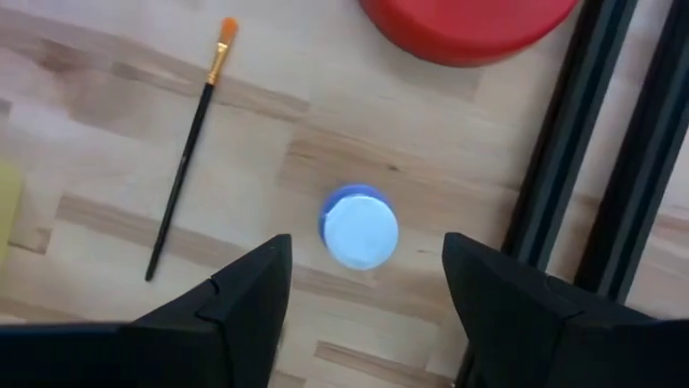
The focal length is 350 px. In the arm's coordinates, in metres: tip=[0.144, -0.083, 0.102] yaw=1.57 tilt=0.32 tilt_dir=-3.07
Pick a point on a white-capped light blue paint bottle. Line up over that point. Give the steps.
White-capped light blue paint bottle: at (357, 222)
Where the gripper would land: (373, 241)
Error right in the image: about -0.005 m
Error up in the image: about 0.006 m
Image right, in the arm's axes = (cos(yaw), sin(yaw)) = (cos(1.57), sin(1.57)) = (0.001, 1.000)
Image up, in the arm's axes = (-sin(yaw), cos(yaw)) = (-1.000, 0.001)
Move = error right * image right + error up * image up = -0.005 * (0.001, 1.000) + 0.006 * (-1.000, 0.001) = (-0.006, -0.005) m
Target = tip + move = (0.144, -0.083) + (-0.006, -0.005) = (0.138, -0.088) m
Distance to move = sqrt((-0.006)^2 + (-0.005)^2) = 0.008 m
Lined up to begin with (within 0.02 m)? 0.008 < 0.02, so yes
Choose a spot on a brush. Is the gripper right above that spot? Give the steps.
Brush: at (228, 31)
Where the gripper would land: (373, 241)
Error right in the image: about -0.084 m
Error up in the image: about 0.111 m
Image right, in the arm's axes = (cos(yaw), sin(yaw)) = (cos(1.57), sin(1.57)) = (0.001, 1.000)
Image up, in the arm's axes = (-sin(yaw), cos(yaw)) = (-1.000, 0.001)
Move = error right * image right + error up * image up = -0.084 * (0.001, 1.000) + 0.111 * (-1.000, 0.001) = (-0.111, -0.084) m
Target = tip + move = (0.144, -0.083) + (-0.111, -0.084) = (0.033, -0.167) m
Distance to move = sqrt((-0.111)^2 + (-0.084)^2) = 0.139 m
Lined up (within 0.02 m)? 0.139 >= 0.02, so no
